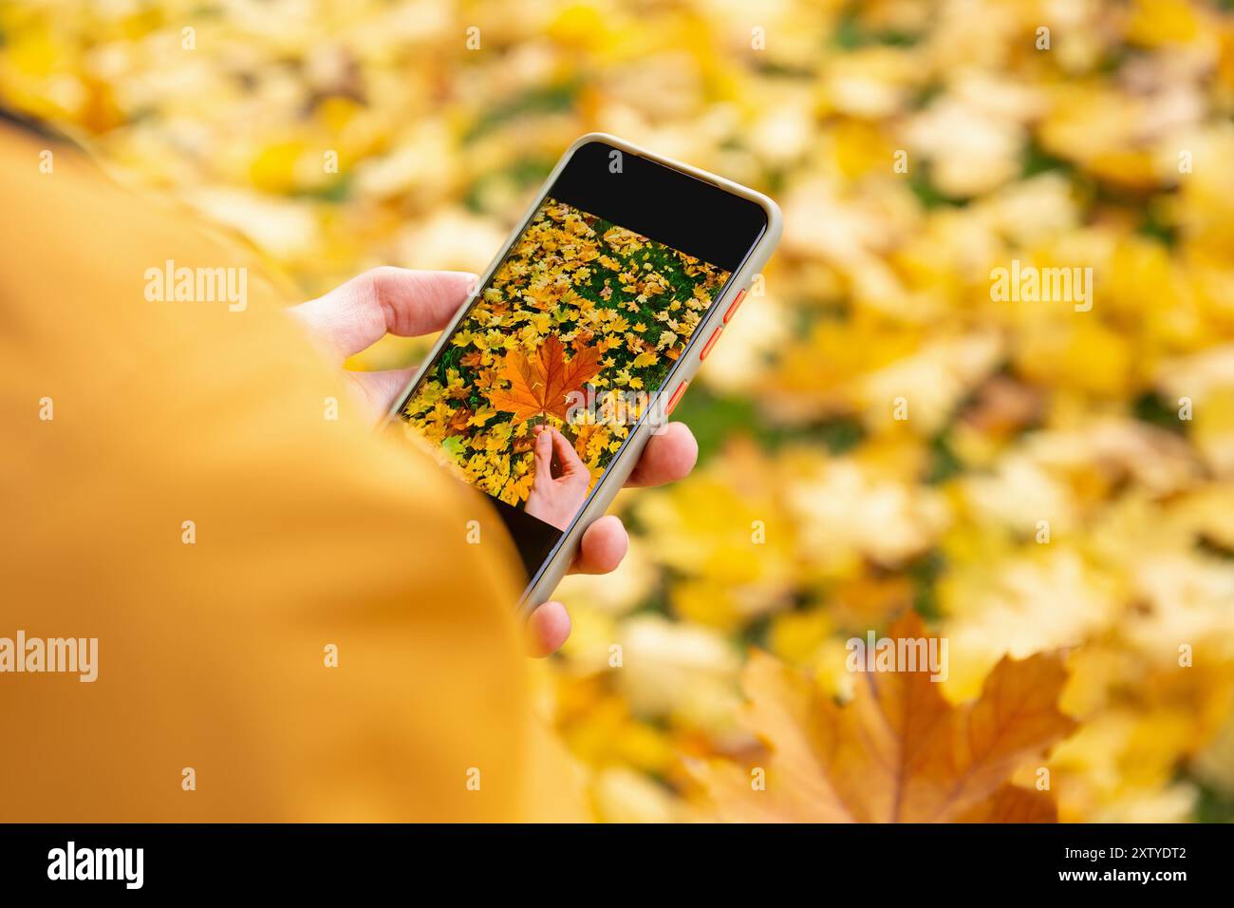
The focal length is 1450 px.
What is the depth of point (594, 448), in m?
0.484
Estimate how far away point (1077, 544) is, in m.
0.548
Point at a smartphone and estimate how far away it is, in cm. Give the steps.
Location: (587, 341)
Edge pixels: (490, 497), (690, 167)
Span in pixels = √((690 − 490)² + (497 − 167)²) = 386 px
True span ≈ 13.2 cm
Distance from the camera = focal length × true span / span in pixels = 1450 × 13.2 / 386 = 49.6 cm
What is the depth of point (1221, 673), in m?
0.495
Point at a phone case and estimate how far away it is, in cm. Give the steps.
Location: (674, 377)
Edge pixels: (526, 614), (692, 169)
Span in pixels = √((692 − 526)² + (614 − 169)²) = 475 px
True span ≈ 16.2 cm
Distance from the camera = focal length × true span / span in pixels = 1450 × 16.2 / 475 = 49.5 cm
